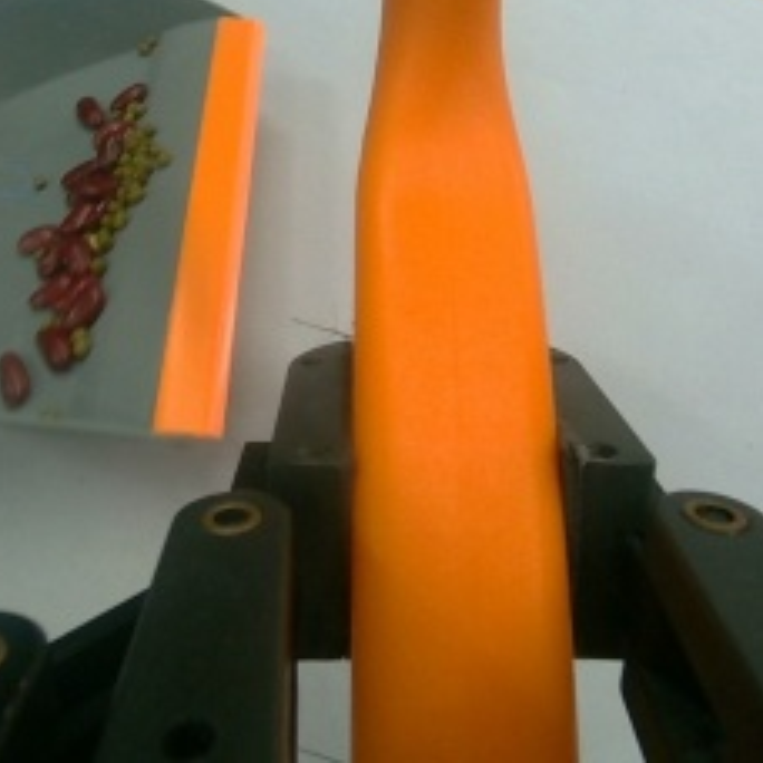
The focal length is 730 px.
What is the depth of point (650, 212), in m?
0.259
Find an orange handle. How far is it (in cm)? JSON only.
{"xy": [460, 647], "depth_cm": 7.2}
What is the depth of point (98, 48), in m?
0.271
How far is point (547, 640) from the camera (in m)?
0.072
